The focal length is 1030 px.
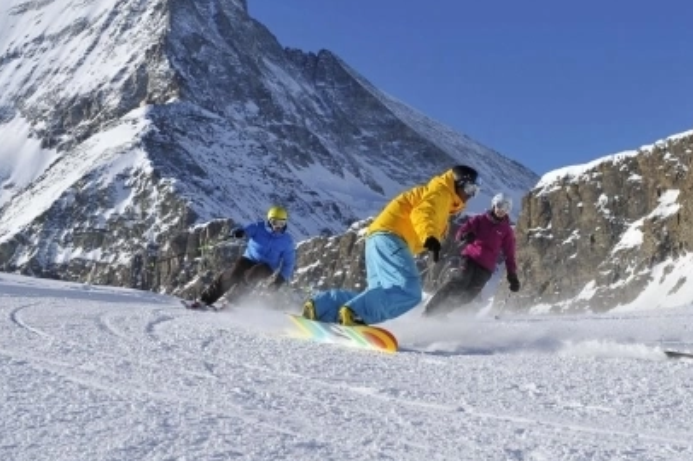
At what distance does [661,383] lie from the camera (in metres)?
6.48

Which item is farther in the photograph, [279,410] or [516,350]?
[516,350]

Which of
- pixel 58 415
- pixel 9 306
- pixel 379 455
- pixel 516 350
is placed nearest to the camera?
pixel 379 455

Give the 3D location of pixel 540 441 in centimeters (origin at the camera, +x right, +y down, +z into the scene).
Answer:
(88, 95, 467)

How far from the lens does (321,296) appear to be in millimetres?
10596

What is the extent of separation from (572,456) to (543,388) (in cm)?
198

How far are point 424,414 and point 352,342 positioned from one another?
4.01m

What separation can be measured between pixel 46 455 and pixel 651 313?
425 inches

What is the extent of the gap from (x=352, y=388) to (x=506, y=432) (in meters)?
1.56

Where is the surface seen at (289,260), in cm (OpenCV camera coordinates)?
(-95, 50, 1748)

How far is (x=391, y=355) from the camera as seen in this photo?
8.55 meters

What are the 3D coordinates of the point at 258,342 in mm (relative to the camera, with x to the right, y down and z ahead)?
(-771, 988, 9291)

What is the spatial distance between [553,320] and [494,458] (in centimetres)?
937

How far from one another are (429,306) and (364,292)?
343 cm

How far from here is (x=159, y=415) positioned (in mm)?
5252

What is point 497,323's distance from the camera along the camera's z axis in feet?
38.1

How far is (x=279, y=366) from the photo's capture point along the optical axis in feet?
24.4

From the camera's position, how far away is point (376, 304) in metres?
10.1

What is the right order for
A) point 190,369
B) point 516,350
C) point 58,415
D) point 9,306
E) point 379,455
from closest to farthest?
point 379,455
point 58,415
point 190,369
point 516,350
point 9,306

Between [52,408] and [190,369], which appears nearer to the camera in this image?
[52,408]

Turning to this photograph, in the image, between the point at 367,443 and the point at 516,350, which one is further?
the point at 516,350

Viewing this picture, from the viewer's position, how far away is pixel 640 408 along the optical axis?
5487mm

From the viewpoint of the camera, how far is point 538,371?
725 centimetres
